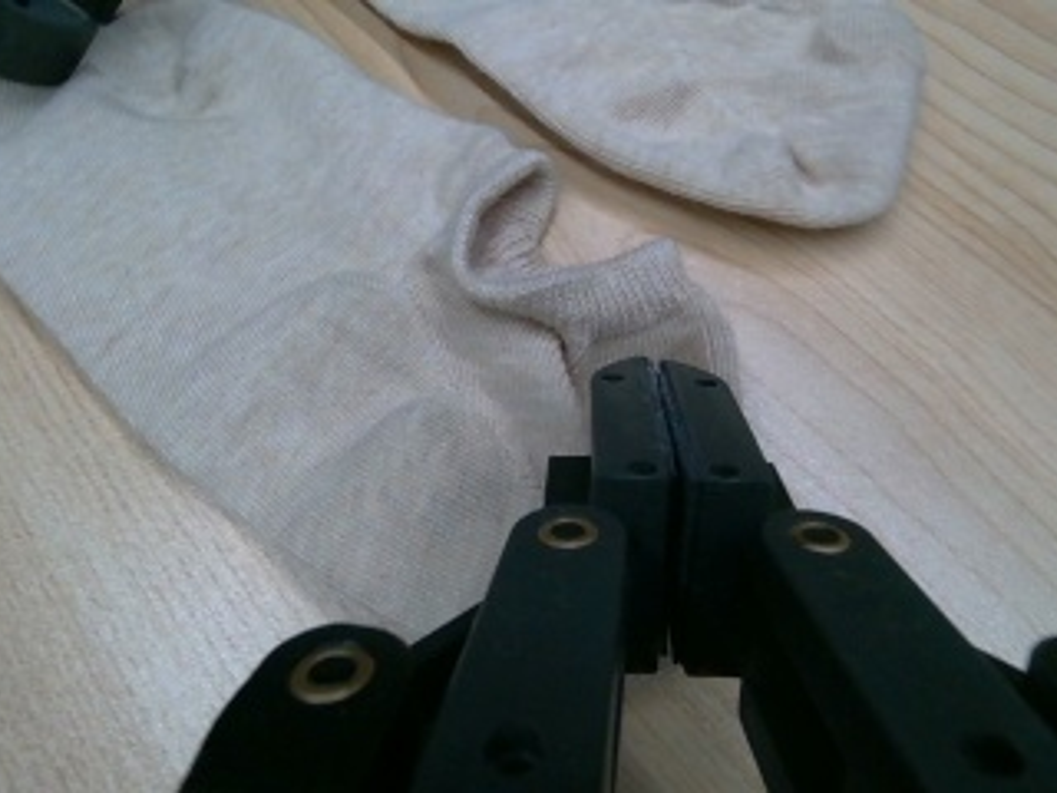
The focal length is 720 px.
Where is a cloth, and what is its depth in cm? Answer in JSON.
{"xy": [255, 232], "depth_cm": 12.0}
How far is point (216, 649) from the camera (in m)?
0.100
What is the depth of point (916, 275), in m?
0.131
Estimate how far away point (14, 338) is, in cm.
12.3
